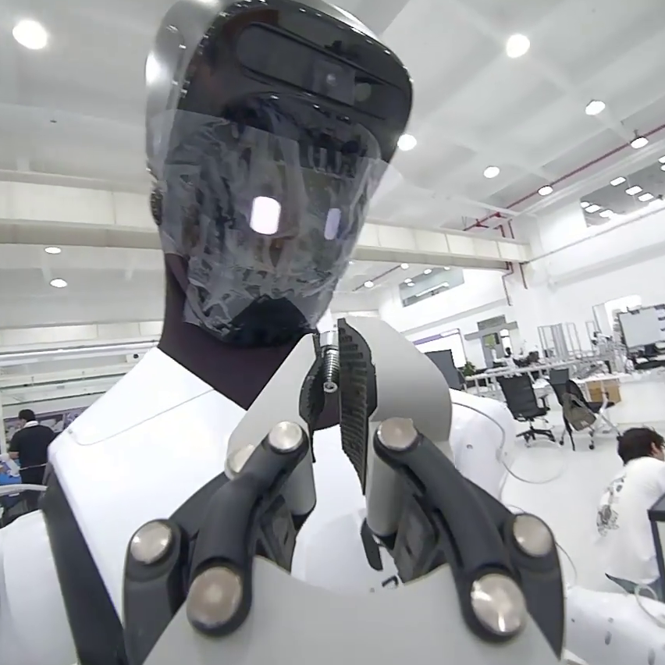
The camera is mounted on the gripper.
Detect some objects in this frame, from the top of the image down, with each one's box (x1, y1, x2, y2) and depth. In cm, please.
1. black office chair: [549, 368, 613, 450], 298.0 cm
2. black office chair: [498, 373, 556, 445], 361.6 cm
3. cardboard box: [585, 379, 621, 404], 322.7 cm

